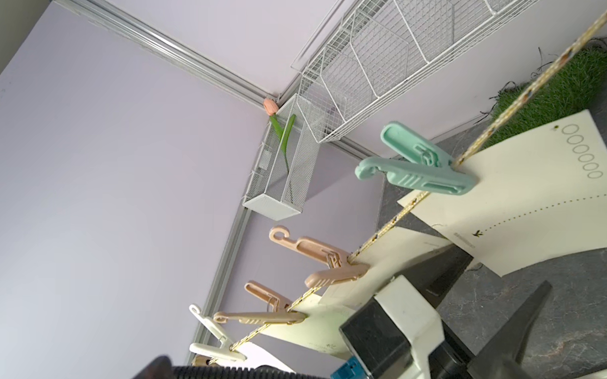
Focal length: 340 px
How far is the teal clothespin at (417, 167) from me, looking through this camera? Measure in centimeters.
16.3 centimeters

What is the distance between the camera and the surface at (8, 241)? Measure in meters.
0.691 meters

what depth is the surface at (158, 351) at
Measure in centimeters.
74.5 centimeters

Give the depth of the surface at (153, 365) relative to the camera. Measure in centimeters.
9.6 centimeters

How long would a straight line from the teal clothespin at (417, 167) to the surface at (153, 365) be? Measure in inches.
5.1 inches

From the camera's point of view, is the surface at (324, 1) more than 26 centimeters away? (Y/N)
Y

